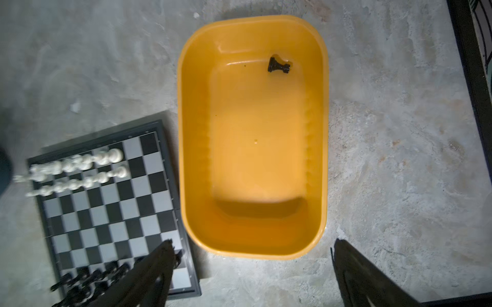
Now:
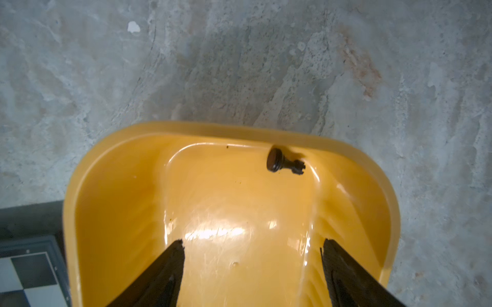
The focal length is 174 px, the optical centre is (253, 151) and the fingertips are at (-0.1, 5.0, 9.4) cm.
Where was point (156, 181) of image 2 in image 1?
[208, 90]
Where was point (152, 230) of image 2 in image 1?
[207, 119]
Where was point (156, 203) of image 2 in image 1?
[208, 104]
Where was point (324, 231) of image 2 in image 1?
[307, 106]
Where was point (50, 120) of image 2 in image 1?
[158, 68]
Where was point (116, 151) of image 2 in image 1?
[193, 45]
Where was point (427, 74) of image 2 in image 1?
[360, 1]
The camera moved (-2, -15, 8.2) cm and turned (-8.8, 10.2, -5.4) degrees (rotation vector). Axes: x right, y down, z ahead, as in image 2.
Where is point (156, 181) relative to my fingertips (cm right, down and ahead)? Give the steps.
Match in image 1: (208, 90)
Lens distortion: small
With the camera's turn undone = (208, 90) rotated by (8.8, -10.2, 5.4) degrees = (176, 46)
Parallax in y = 46 − 181 = -135 px
Pixels from centre = 46 − 151 = -105 px
Depth = (focal length × move down − pixels from centre × move ahead) ÷ parallax = (174 × (-15) − (-105) × 8.2) ÷ (-135) = (-2610 − (-861)) ÷ (-135) = -1749 ÷ (-135) = 13.0 cm
Right of the camera = (x − centre x) × depth ÷ focal length = (156 − 253) × 13.0 ÷ 174 = -7.2 cm
Down from the camera = (y − centre y) × depth ÷ focal length = (181 − 151) × 13.0 ÷ 174 = 2.2 cm
Offset = (right, down, depth) − fingertips = (-7.2, 2.2, 13.0) − (-0.1, 5.0, 9.4) = (-7.1, -2.8, 3.6) cm
Would closing now pinch that exact spot? no
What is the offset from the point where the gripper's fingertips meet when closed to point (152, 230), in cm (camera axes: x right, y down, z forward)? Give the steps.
Match in image 1: (207, 119)
Lens distortion: small
With the camera's turn undone = (207, 119) rotated by (8.8, -10.2, 5.4) degrees = (174, 81)
Parallax in y = 81 − 230 = -149 px
Pixels from centre = 81 − 151 = -70 px
Depth = (focal length × move down − pixels from centre × move ahead) ÷ parallax = (174 × (-15) − (-70) × 8.2) ÷ (-149) = (-2610 − (-574)) ÷ (-149) = -2036 ÷ (-149) = 13.7 cm
Right of the camera ≈ -8.0 cm
Down from the camera ≈ 5.9 cm
Offset = (right, down, depth) − fingertips = (-8.0, 5.9, 13.7) − (-0.1, 5.0, 9.4) = (-7.9, 0.9, 4.3) cm
Would closing now pinch that exact spot? no
